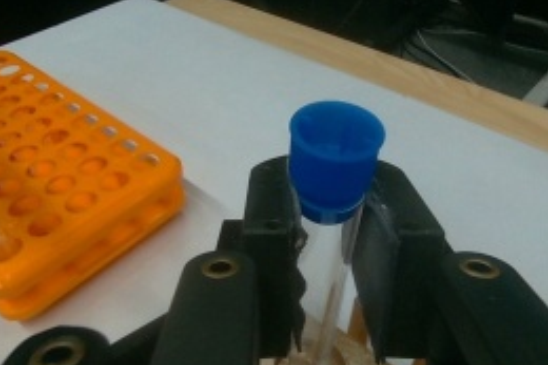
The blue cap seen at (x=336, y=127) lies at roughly 2.8 inches from the camera.
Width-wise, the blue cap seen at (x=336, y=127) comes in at 0.5 inches.
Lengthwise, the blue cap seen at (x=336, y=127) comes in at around 0.8 inches.
